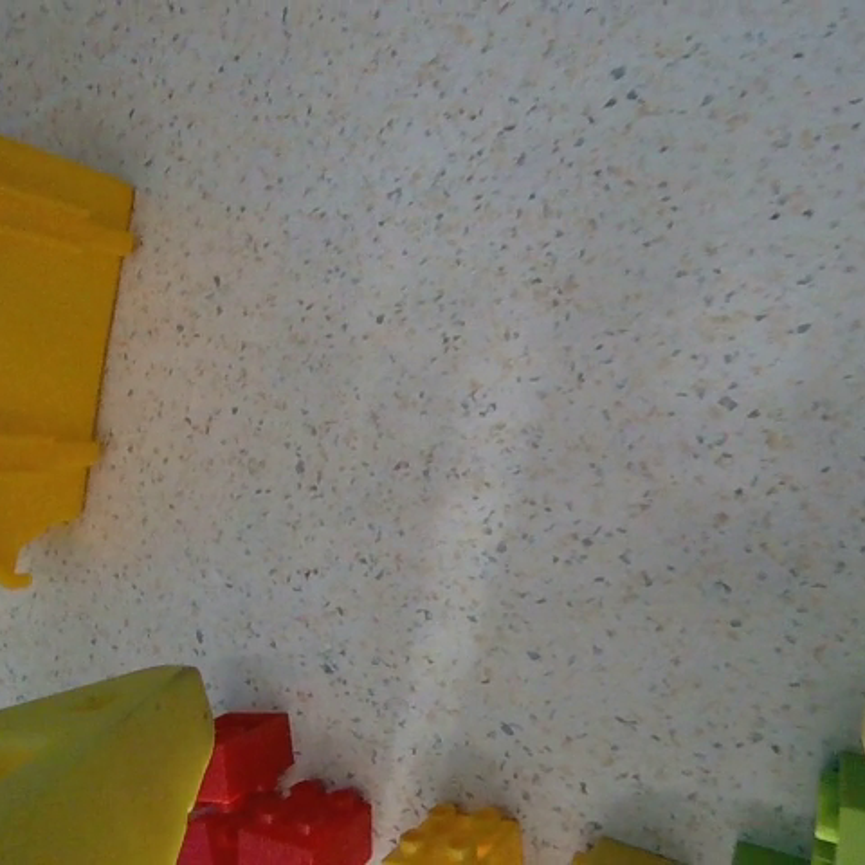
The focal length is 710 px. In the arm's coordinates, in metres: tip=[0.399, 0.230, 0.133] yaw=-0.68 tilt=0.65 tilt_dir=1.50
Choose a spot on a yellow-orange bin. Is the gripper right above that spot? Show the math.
Yellow-orange bin: at (40, 238)
Spot straight below the gripper: (701, 580)
Offset right in the image ≈ -0.229 m
Offset up in the image ≈ 0.121 m
Image right, in the arm's axes = (cos(yaw), sin(yaw)) = (cos(-0.68), sin(-0.68)) = (0.778, -0.629)
Image up, in the arm's axes = (-sin(yaw), cos(yaw)) = (0.629, 0.778)
Move = offset right × image right + offset up × image up = -0.229 × (0.778, -0.629) + 0.121 × (0.629, 0.778) = (-0.102, 0.238) m
New position = tip + move = (0.399, 0.230) + (-0.102, 0.238) = (0.297, 0.468) m
Length of the move = √((-0.102)² + 0.238²) = 0.259 m
Lined up (within 0.02 m)? 0.259 ≥ 0.02, so no
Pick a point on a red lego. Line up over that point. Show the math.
Red lego: at (253, 755)
Spot straight below the gripper: (701, 580)
Offset right in the image ≈ -0.153 m
Offset up in the image ≈ -0.066 m
Image right, in the arm's axes = (cos(yaw), sin(yaw)) = (cos(-0.68), sin(-0.68)) = (0.778, -0.629)
Image up, in the arm's axes = (-sin(yaw), cos(yaw)) = (0.629, 0.778)
Move = offset right × image right + offset up × image up = -0.153 × (0.778, -0.629) + (-0.066) × (0.629, 0.778) = (-0.161, 0.045) m
New position = tip + move = (0.399, 0.230) + (-0.161, 0.045) = (0.238, 0.275) m
Length of the move = √((-0.161)² + 0.045²) = 0.167 m
Lined up before moving (within 0.02 m)? 0.167 ≥ 0.02, so no
